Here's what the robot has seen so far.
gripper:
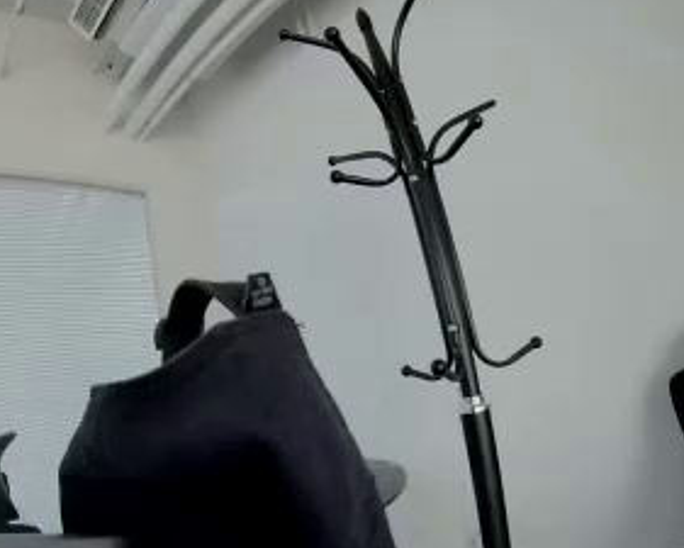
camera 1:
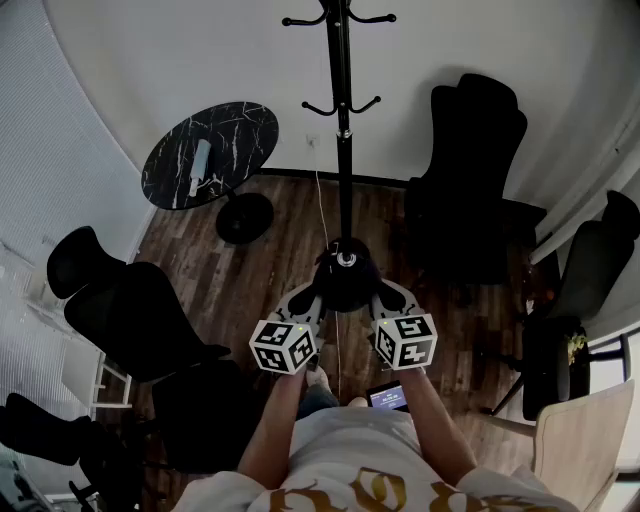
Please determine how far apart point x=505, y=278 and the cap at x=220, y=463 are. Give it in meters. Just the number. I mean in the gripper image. 1.16
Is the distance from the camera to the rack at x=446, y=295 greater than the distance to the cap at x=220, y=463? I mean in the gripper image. Yes
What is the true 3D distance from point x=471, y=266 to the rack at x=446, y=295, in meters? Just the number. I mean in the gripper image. 0.70
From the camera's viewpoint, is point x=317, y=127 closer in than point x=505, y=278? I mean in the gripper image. No
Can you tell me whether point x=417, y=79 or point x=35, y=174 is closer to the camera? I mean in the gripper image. point x=417, y=79
